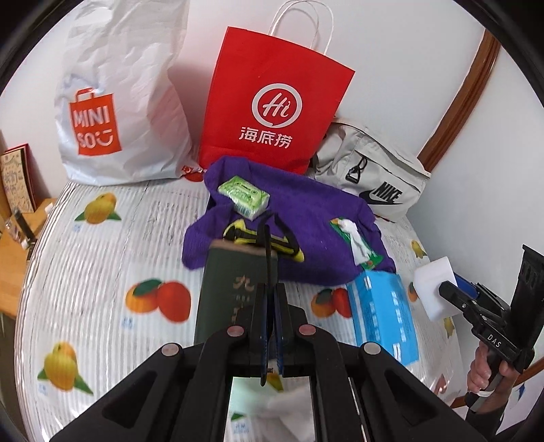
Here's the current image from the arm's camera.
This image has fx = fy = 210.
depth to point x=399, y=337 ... 9 inches
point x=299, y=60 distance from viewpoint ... 9 inches
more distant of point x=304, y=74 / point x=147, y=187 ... Point x=147, y=187
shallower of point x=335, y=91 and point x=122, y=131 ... Point x=122, y=131
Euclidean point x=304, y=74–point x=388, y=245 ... 16 inches
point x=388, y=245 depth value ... 17 inches
